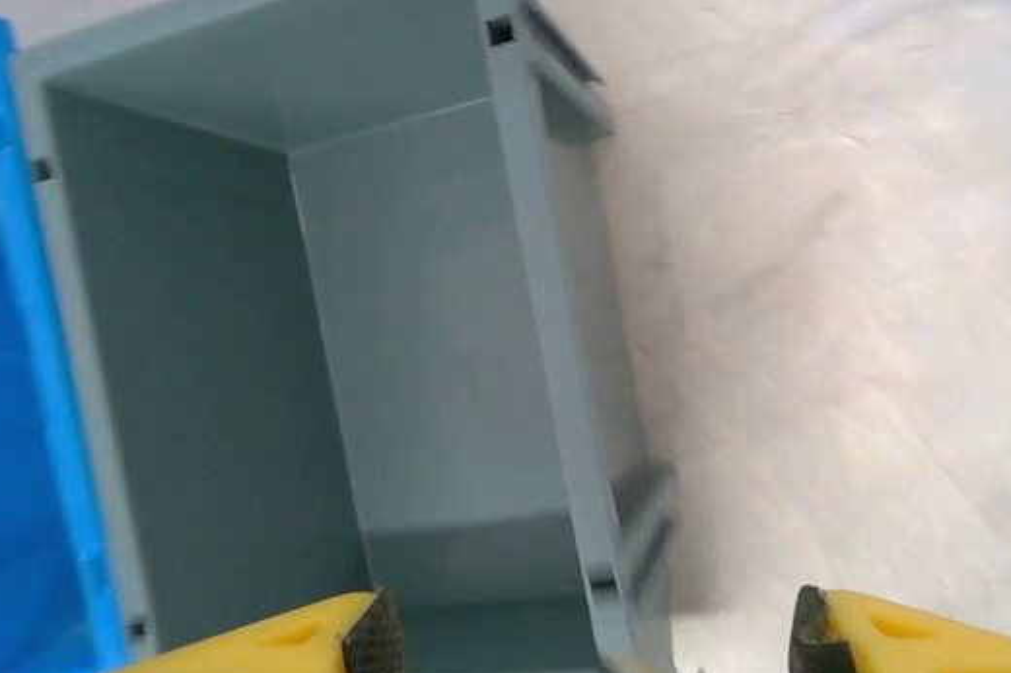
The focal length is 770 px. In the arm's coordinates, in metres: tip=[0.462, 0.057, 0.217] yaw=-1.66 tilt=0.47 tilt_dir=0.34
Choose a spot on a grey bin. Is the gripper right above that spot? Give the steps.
Grey bin: pixel (325, 218)
Going straight down, the gripper lands at: (704, 417)
Offset right in the picture ~ -0.157 m
Offset up in the picture ~ 0.082 m
Picture right, in the arm's axes = (cos(yaw), sin(yaw)) = (cos(-1.66), sin(-1.66)) = (-0.089, -0.996)
Picture up, in the arm's axes = (-sin(yaw), cos(yaw)) = (0.996, -0.089)
Move = offset right * picture right + offset up * picture up = -0.157 * (-0.089, -0.996) + 0.082 * (0.996, -0.089) = (0.096, 0.149) m
Target = tip + move = (0.462, 0.057) + (0.096, 0.149) = (0.558, 0.206) m
Distance to move = sqrt(0.096**2 + 0.149**2) = 0.177 m
Lined up (within 0.02 m)? 0.177 >= 0.02, so no
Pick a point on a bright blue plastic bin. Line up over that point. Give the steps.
Bright blue plastic bin: pixel (43, 617)
Going straight down, the gripper lands at: (704, 417)
Offset right in the picture ~ -0.296 m
Offset up in the picture ~ -0.094 m
Picture right, in the arm's axes = (cos(yaw), sin(yaw)) = (cos(-1.66), sin(-1.66)) = (-0.089, -0.996)
Picture up, in the arm's axes = (-sin(yaw), cos(yaw)) = (0.996, -0.089)
Move = offset right * picture right + offset up * picture up = -0.296 * (-0.089, -0.996) + (-0.094) * (0.996, -0.089) = (-0.067, 0.303) m
Target = tip + move = (0.462, 0.057) + (-0.067, 0.303) = (0.395, 0.360) m
Distance to move = sqrt((-0.067)**2 + 0.303**2) = 0.310 m
Lined up before moving (within 0.02 m)? 0.310 >= 0.02, so no
